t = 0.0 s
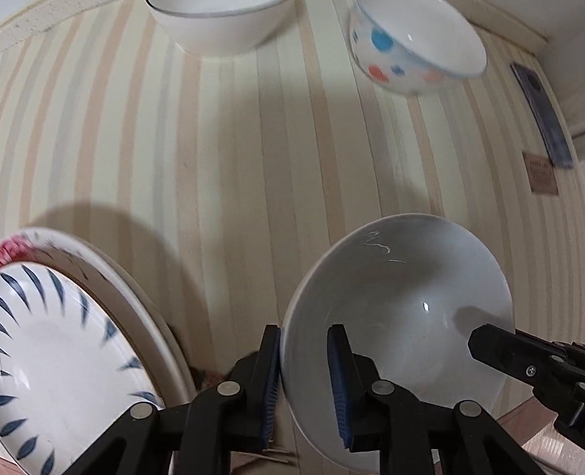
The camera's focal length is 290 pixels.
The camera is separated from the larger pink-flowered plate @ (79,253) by 0.124 metres.
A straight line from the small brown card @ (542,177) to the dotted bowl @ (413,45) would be 0.233 metres long.
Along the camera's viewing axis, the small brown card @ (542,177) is 0.233 metres out.
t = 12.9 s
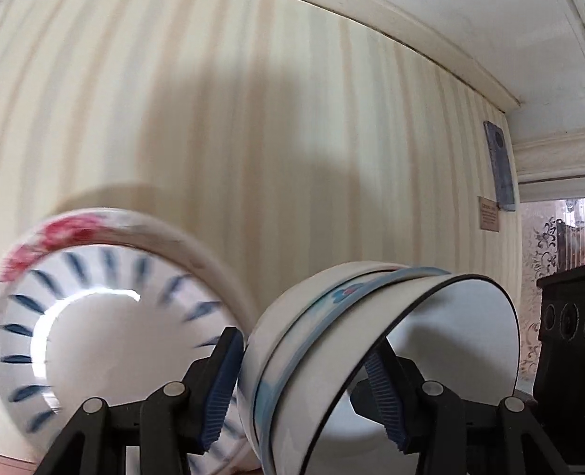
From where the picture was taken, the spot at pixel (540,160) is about 0.410 metres away.
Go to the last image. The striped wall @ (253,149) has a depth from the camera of 0.221 metres.
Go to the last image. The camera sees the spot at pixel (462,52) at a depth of 0.310 metres.
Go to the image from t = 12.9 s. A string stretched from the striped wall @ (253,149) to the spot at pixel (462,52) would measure 0.365 metres.
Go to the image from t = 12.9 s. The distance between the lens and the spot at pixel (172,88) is 0.194 metres.
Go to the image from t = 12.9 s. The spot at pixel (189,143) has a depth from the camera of 0.200 metres.
